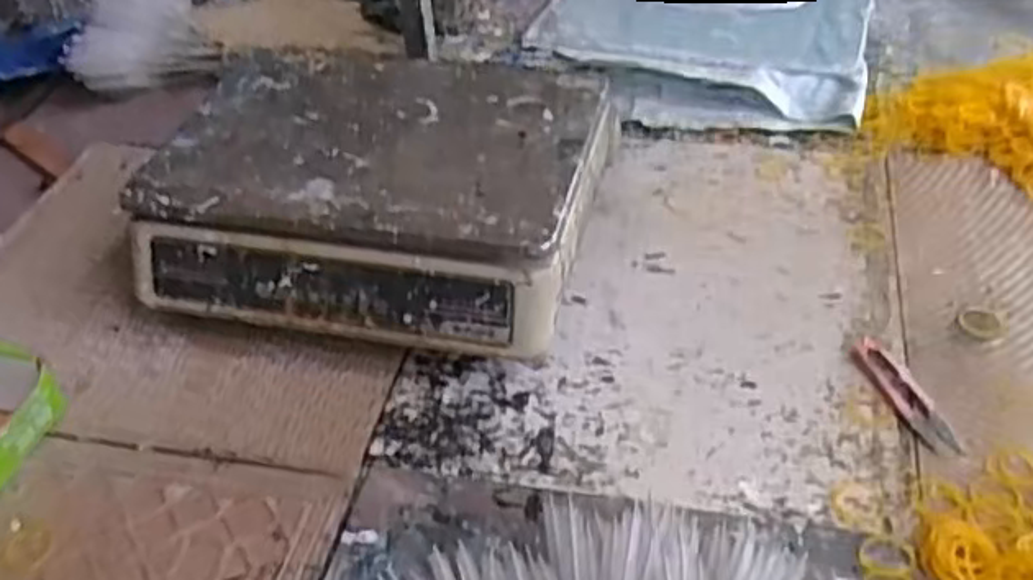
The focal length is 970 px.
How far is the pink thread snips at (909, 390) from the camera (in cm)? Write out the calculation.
Opposite edges: (860, 338), (954, 453)
True span ≈ 9.7 cm
Span in the image = sqrt((954 - 860)^2 + (453 - 338)^2) = 149 px
Depth = focal length * true span / span in the image = 970 * 9.7 / 149 = 63.1 cm
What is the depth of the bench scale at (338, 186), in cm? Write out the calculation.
Opposite edges: (123, 186), (581, 236)
True span ≈ 34.1 cm
Span in the image = sqrt((581 - 123)^2 + (236 - 186)^2) = 461 px
Depth = focal length * true span / span in the image = 970 * 34.1 / 461 = 71.8 cm
